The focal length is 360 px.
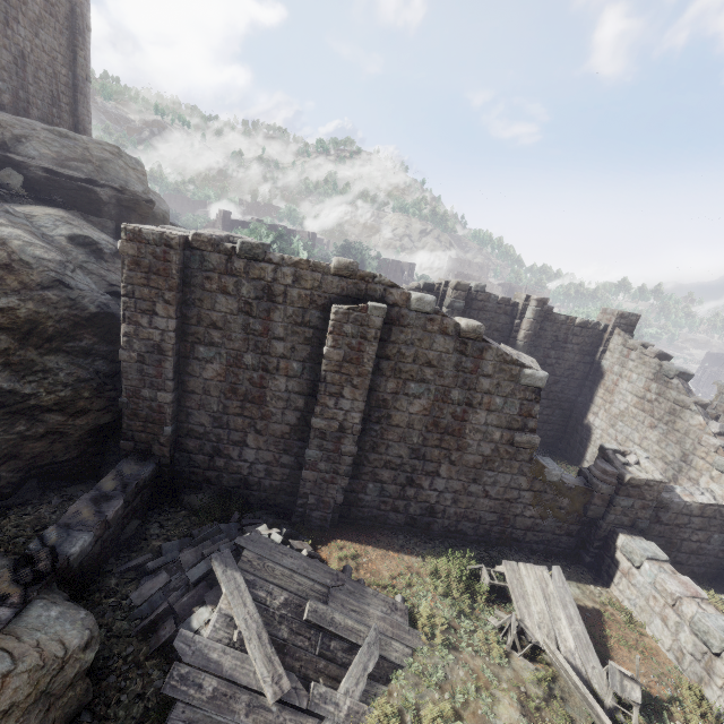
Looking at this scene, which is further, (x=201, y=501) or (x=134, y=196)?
(x=134, y=196)

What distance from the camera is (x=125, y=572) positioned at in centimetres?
802

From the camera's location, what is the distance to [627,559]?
10.4 m

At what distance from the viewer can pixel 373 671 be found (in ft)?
22.8

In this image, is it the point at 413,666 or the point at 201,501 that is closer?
the point at 413,666

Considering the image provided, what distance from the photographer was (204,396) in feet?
32.5

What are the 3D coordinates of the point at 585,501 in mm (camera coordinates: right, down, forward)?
(6905, 4318, 11188)

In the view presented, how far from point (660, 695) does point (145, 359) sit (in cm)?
1409

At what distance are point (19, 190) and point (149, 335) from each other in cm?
1073

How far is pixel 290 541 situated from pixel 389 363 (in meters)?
5.27

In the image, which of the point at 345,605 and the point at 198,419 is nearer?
the point at 345,605

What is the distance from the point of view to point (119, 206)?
1673 centimetres

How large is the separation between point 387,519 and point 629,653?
6550 mm

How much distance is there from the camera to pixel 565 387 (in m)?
20.3

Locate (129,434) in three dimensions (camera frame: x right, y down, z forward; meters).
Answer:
(-6.34, 1.99, 9.88)

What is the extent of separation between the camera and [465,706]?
6.77m

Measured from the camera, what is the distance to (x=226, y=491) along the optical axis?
1084cm

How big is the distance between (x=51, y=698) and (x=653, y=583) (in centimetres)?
1294

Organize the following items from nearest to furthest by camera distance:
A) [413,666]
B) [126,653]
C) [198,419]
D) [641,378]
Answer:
[126,653] < [413,666] < [198,419] < [641,378]

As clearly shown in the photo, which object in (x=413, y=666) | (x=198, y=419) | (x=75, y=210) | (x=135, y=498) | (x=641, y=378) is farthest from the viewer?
(x=641, y=378)

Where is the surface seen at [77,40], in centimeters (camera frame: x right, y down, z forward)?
(-1664, -1882, 2117)

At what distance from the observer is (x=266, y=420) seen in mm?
10141

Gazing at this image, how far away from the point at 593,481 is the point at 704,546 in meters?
4.78
